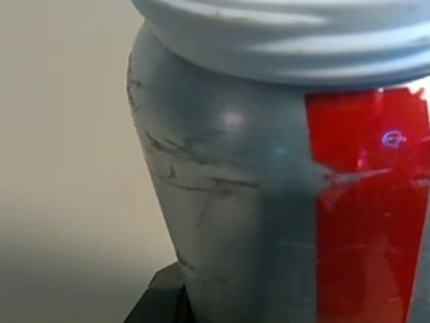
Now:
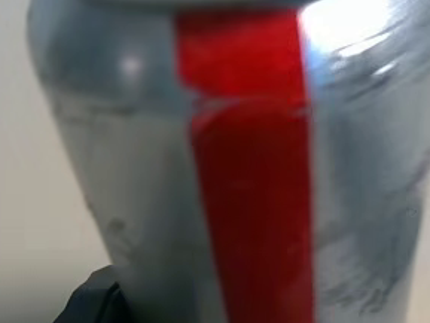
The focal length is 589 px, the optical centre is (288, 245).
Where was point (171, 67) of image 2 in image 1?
moved
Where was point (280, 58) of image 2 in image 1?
moved
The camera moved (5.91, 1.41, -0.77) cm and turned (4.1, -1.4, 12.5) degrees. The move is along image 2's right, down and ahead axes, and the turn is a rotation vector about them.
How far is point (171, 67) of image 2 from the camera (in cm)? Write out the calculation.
Same point in image 1: it moved, so can't triangulate
Depth: about 6.2 cm
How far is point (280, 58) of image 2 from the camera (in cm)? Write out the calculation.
Same point in image 1: it moved, so can't triangulate
Depth: about 6.2 cm
